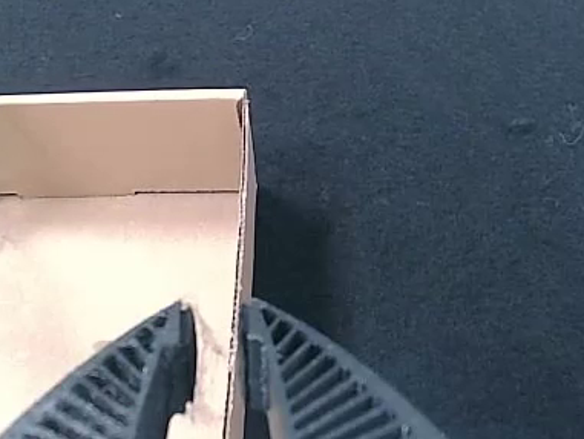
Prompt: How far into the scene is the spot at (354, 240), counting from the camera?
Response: The spot at (354, 240) sits about 0.255 meters away.

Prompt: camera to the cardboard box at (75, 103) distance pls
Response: Approximately 0.240 meters.

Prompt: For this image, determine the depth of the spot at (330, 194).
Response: Around 0.268 meters.

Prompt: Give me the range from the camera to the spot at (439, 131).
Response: Depth: 0.282 meters.

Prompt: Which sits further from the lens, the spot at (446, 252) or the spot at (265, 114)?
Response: Farther: the spot at (265, 114)

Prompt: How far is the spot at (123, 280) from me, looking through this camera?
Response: It's about 0.257 meters away.

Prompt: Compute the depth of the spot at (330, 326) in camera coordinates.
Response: About 0.236 meters from the camera.

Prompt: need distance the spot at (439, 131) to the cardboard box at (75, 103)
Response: Approximately 0.141 meters.

